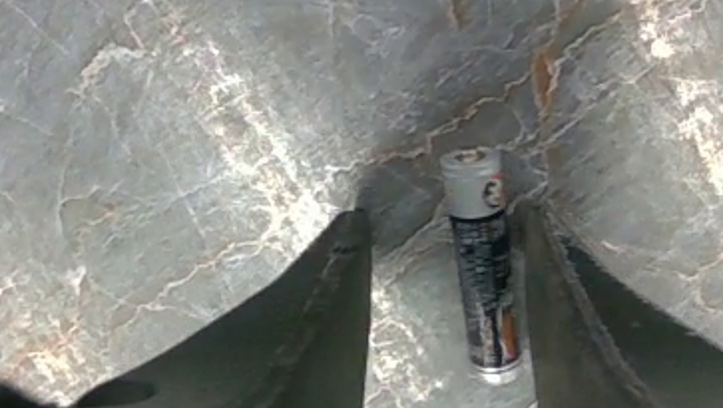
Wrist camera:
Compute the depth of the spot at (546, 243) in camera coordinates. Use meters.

Roughly 0.121 meters from the viewpoint.

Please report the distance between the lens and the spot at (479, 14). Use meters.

Roughly 0.138 meters.

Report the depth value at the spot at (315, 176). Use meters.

I'd estimate 0.154 meters.

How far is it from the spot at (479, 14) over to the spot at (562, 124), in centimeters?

Close to 2.3 centimeters.

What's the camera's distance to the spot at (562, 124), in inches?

The camera is 5.6 inches from the spot at (562, 124).

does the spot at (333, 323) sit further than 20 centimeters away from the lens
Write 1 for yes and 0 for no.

0

